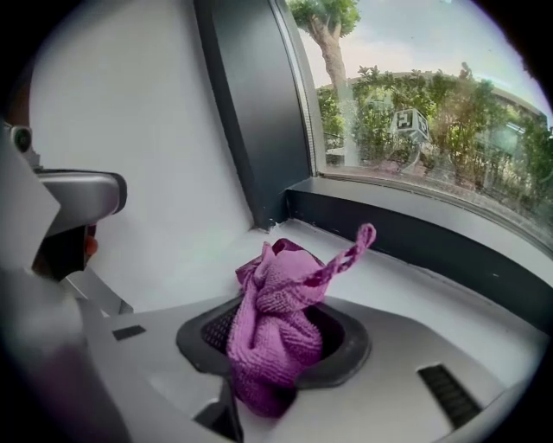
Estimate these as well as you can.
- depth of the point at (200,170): 6 in
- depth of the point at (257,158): 6 in
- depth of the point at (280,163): 7 in
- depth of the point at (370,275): 4 in
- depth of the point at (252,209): 8 in
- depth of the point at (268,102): 5 in
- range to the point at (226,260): 7 in
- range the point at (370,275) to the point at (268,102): 9 in
